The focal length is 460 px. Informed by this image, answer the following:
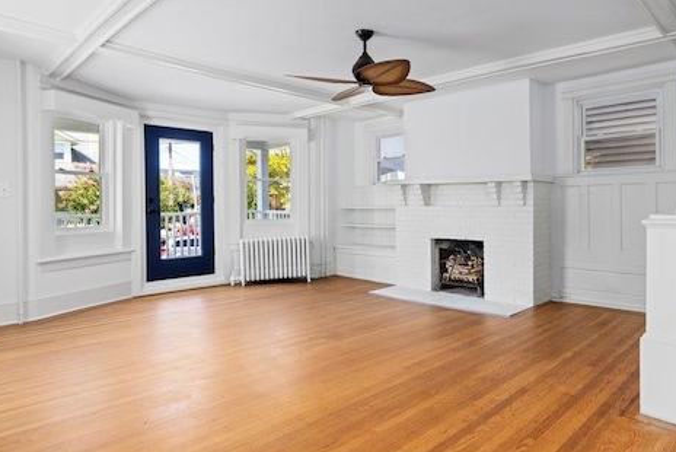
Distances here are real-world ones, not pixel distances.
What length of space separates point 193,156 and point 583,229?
5.36 m

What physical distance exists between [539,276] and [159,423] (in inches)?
161

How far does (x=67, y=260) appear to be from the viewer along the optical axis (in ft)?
17.7

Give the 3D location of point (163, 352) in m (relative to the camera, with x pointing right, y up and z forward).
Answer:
(-1.35, -0.99, 3.86)

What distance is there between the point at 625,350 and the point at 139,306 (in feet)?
16.5

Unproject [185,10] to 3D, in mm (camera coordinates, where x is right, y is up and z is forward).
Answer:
(-1126, 1615, 3594)

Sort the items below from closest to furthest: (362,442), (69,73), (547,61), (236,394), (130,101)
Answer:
(362,442) → (236,394) → (547,61) → (69,73) → (130,101)

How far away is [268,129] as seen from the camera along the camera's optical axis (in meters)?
7.24

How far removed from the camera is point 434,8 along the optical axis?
11.0 ft

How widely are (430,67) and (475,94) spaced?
0.87 m

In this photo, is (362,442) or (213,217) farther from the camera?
(213,217)

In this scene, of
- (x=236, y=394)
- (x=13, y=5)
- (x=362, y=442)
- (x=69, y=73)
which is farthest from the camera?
(x=69, y=73)

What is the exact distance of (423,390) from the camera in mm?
2859

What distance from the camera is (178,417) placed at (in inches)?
105

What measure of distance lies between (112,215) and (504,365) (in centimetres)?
502

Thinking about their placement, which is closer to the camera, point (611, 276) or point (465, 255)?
point (611, 276)

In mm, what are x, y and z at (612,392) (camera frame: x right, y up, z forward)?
(1652, -1004, 2650)

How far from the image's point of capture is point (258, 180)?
7.43 m

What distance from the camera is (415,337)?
399 cm

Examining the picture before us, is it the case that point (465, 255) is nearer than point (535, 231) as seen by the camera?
No

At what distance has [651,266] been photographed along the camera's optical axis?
93.2 inches

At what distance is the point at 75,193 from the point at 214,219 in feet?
6.20

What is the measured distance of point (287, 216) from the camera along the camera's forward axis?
7.58m
